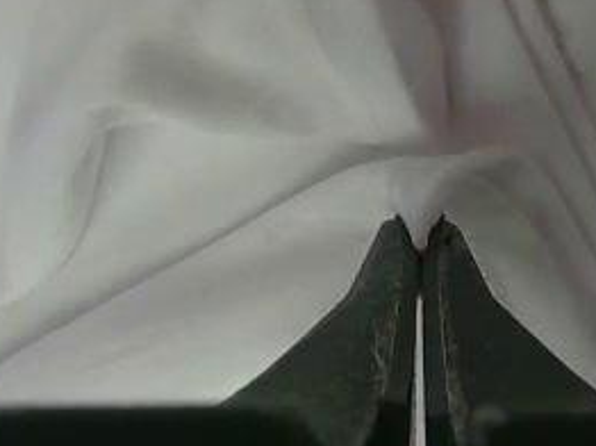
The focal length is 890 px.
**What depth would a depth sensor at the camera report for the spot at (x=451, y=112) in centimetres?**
around 15.2 centimeters

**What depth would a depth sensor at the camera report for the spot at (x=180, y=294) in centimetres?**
around 19.7 centimeters

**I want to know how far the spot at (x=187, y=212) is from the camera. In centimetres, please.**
around 18.6 centimeters

